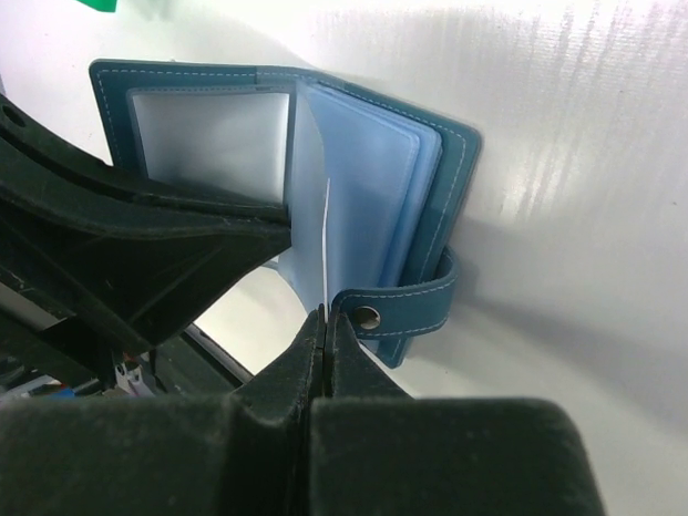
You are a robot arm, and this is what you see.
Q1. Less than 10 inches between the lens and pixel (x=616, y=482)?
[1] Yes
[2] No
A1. 1

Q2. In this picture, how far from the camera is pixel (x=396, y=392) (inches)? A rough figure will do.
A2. 3 inches

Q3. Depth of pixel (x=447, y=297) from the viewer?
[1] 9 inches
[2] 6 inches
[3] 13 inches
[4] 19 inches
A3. 2

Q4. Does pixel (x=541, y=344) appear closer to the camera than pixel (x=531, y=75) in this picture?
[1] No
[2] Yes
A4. 1

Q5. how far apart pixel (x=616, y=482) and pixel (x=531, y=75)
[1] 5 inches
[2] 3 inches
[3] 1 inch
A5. 1

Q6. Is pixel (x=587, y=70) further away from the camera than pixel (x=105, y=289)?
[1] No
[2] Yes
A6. 1

